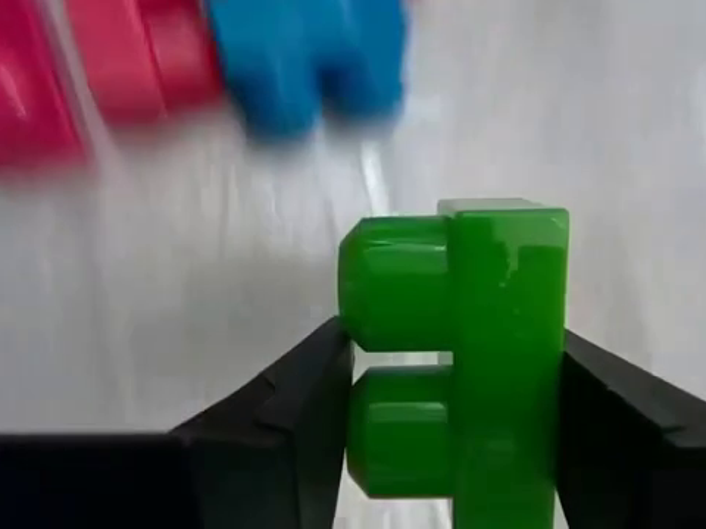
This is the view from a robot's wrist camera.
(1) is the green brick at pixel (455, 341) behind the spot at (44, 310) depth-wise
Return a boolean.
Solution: False
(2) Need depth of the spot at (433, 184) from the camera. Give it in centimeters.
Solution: 19.6 cm
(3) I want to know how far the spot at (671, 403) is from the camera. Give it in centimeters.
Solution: 6.3 cm
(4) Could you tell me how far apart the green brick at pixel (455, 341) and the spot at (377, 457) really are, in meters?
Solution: 0.026 m
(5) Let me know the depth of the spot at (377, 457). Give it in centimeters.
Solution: 8.6 cm
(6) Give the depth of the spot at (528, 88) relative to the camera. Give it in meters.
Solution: 0.209 m
